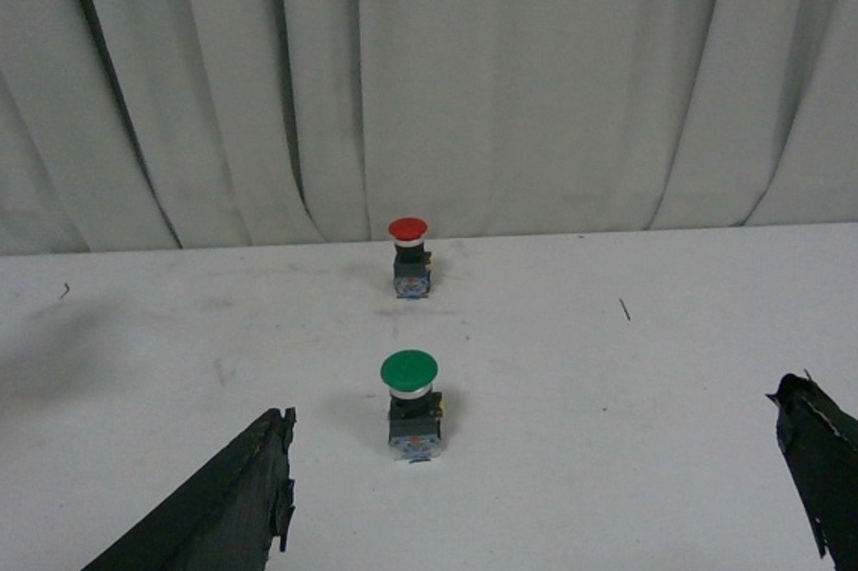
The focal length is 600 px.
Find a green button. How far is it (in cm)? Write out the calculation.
Location: (409, 371)
Edge pixels: (382, 370), (436, 370)
Size in pixels = 436 - 382 = 54 px
Real size ~ 3.6 cm
Distance = focal length * real size / size in pixels = 600 * 3.6 / 54 = 40.0 cm
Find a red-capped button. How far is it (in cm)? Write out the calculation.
Location: (409, 228)
Edge pixels: (389, 229), (427, 229)
Size in pixels = 427 - 389 = 38 px
Real size ~ 3.7 cm
Distance = focal length * real size / size in pixels = 600 * 3.7 / 38 = 58.4 cm
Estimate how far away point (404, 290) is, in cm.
60.7
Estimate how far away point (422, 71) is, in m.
0.59
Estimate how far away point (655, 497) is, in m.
0.40
